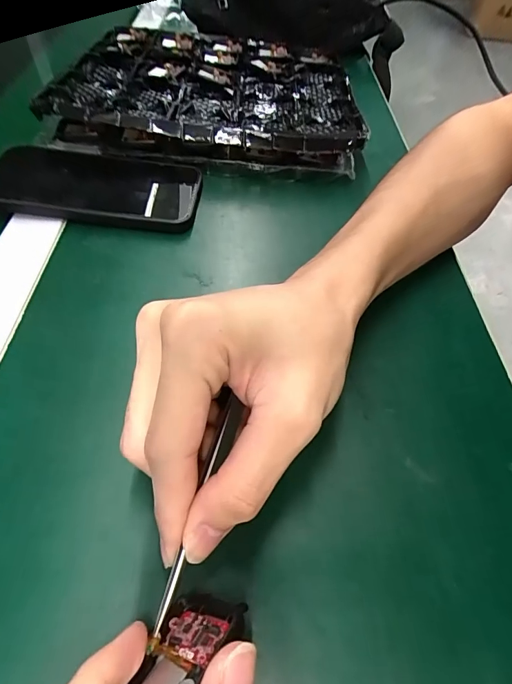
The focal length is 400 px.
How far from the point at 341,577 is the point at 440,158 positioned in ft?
0.913

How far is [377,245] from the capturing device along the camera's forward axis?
22.0cm

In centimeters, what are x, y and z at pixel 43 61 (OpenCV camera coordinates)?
(-63.6, -83.6, 118.3)

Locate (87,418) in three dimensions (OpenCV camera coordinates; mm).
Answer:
(-105, 48, 247)

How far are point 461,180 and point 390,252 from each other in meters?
0.099

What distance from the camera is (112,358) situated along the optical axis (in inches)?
9.81

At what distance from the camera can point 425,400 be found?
23.2 centimetres

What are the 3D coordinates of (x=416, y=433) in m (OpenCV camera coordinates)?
(0.087, 0.049, 0.214)

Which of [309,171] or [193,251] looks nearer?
[193,251]

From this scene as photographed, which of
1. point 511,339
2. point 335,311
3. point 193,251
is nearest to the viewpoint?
point 335,311

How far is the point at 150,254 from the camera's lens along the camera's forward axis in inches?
10.98

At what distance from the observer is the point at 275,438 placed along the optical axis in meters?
0.151

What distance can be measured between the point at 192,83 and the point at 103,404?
1.096 ft

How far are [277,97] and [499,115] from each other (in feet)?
0.674

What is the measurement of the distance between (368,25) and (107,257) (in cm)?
48.0

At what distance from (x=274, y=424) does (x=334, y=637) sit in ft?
0.300

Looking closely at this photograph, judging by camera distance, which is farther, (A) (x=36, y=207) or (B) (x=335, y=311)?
(A) (x=36, y=207)

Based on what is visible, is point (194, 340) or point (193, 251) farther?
point (193, 251)

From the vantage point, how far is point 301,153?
1.092ft

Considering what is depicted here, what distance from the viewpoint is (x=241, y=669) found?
0.121 meters

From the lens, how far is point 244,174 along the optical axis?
35.1 cm

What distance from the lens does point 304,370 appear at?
0.526 feet

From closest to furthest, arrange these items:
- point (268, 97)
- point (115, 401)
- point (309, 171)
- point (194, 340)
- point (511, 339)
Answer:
point (194, 340)
point (115, 401)
point (309, 171)
point (268, 97)
point (511, 339)
